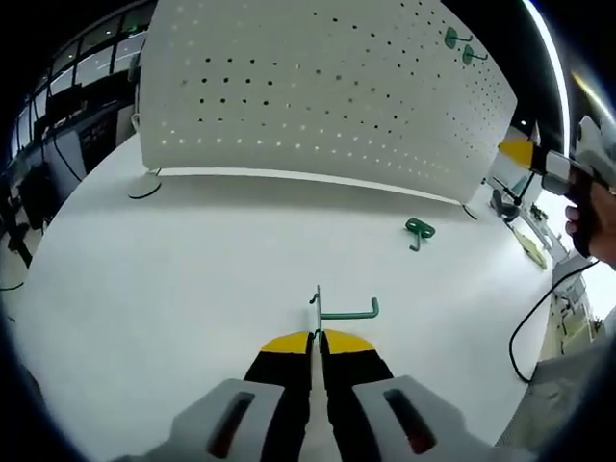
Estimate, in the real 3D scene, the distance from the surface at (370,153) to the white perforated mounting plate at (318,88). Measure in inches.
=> 5.0 in.
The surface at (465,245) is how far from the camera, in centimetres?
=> 28.4 cm.
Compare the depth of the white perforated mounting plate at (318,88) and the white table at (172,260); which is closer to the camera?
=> The white table.
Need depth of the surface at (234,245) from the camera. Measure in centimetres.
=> 17.0 cm.
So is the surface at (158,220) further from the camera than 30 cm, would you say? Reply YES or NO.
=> NO.
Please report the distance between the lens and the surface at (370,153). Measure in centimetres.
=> 28.2 cm.
